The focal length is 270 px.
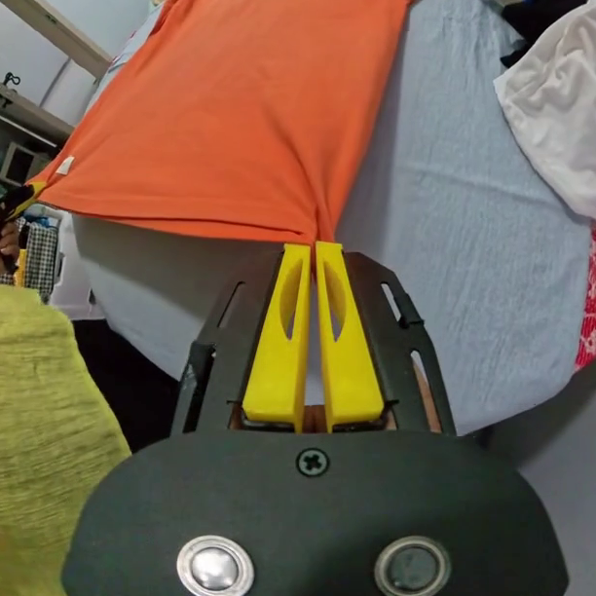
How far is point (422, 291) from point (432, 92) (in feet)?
1.039

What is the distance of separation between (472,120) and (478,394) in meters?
0.390

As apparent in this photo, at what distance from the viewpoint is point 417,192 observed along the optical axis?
322mm

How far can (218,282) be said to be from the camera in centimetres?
40.7

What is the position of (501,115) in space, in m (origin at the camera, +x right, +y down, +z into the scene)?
(0.309, -0.268, 0.277)

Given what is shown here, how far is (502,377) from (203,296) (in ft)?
1.445

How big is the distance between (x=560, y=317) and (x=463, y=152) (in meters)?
0.269

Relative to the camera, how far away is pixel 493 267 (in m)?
0.290

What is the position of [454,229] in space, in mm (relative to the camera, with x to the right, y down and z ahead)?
(202, -84, 307)

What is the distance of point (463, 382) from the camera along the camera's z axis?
0.300 m

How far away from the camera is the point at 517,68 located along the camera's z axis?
22.5 cm

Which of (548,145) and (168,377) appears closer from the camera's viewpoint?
(548,145)

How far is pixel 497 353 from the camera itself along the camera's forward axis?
287mm

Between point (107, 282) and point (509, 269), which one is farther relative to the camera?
point (107, 282)

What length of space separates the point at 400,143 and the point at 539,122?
22.6 cm

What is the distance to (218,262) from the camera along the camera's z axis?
409mm

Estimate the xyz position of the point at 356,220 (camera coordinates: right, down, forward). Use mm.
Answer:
(78, -103, 348)

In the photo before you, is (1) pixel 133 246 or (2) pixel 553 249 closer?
(2) pixel 553 249

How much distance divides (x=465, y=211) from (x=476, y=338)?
0.543 feet

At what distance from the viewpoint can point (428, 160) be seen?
0.318 meters

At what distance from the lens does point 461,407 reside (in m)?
0.299
